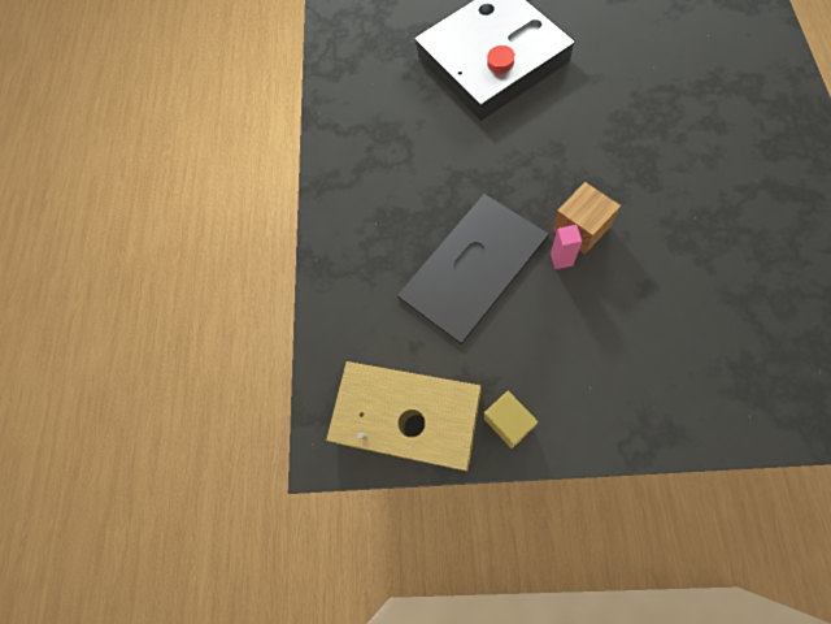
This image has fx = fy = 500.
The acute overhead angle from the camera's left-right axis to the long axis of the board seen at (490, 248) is 50°.
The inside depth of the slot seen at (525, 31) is 0.9 cm.
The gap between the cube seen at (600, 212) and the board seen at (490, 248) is 1.0 cm.
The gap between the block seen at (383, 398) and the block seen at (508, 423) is 0.9 cm.
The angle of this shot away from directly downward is 21°.
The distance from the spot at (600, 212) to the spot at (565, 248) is 6.8 cm.
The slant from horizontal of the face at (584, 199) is 0°.
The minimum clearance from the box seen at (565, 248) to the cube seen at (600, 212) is 0.9 cm.
